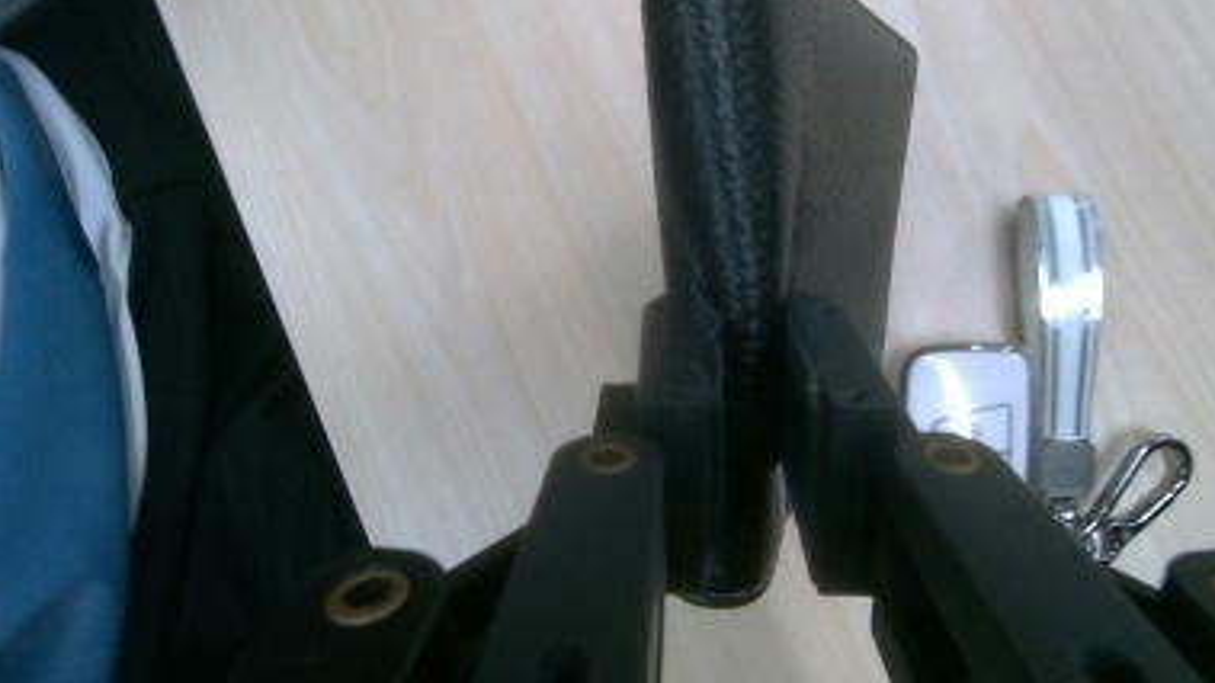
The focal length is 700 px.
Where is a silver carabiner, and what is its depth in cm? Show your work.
Pixel: (1107, 530)
Opposite edges: (1113, 475), (1156, 518)
Apparent span = √((1156 - 1113)² + (518 - 475)²) = 61 px
True span ≈ 1.8 cm
Depth = focal length · true span / apparent span = 700 · 1.8 / 61 = 20.7 cm
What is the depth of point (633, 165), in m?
0.24
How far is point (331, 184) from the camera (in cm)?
25.2
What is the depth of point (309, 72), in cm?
25.4
